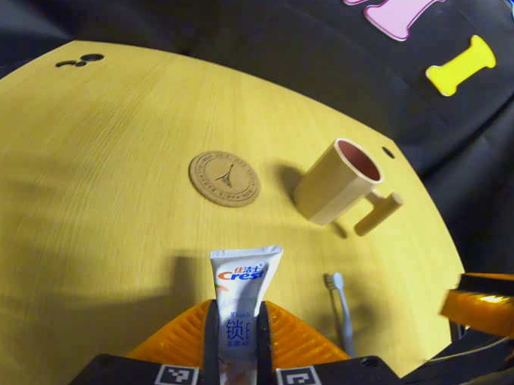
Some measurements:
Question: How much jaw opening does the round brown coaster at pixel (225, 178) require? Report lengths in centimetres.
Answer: 9.2 cm

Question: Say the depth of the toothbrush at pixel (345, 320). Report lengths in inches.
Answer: 8.6 in

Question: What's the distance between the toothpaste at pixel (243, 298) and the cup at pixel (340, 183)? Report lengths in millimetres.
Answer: 184 mm

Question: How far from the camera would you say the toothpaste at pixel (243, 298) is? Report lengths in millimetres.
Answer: 129 mm

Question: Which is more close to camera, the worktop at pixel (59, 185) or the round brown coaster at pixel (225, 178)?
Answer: the worktop

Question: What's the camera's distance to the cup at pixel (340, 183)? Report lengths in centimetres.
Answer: 25.2 cm

